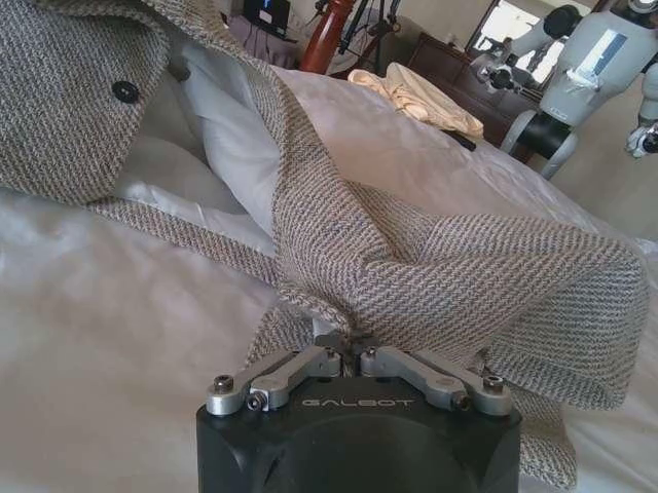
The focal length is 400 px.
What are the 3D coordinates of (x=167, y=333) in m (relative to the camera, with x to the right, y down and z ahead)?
(-0.103, 0.055, 0.264)

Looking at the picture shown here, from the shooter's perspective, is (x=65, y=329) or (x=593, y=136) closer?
(x=65, y=329)

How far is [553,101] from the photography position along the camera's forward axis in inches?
63.16

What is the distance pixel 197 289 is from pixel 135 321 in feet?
0.189

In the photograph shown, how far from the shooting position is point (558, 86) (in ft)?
5.153

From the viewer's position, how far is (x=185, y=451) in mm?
212

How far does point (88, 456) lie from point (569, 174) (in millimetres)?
3624

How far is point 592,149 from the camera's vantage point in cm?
300.3

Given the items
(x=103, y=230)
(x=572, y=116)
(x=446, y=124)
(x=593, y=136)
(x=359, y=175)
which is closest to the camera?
(x=103, y=230)

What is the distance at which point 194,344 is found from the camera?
267mm

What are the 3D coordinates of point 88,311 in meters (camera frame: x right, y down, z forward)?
(-0.146, 0.039, 0.249)

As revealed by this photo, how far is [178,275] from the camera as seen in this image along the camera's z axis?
12.15 inches

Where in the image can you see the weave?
(411, 258)

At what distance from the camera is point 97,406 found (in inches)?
8.22

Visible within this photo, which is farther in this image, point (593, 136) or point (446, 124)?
point (593, 136)

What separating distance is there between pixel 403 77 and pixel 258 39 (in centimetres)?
166.6

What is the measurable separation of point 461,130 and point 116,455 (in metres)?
1.361

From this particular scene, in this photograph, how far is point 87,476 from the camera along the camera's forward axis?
0.606 ft
